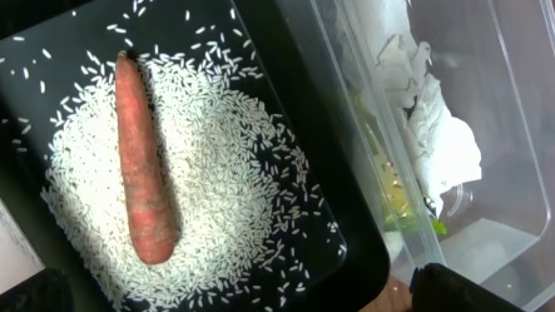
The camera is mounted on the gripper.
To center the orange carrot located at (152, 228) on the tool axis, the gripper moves 5.3 centimeters left and 8.4 centimeters down.
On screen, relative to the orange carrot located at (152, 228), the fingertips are lower.
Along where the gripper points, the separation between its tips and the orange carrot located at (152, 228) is 13.0 centimeters.
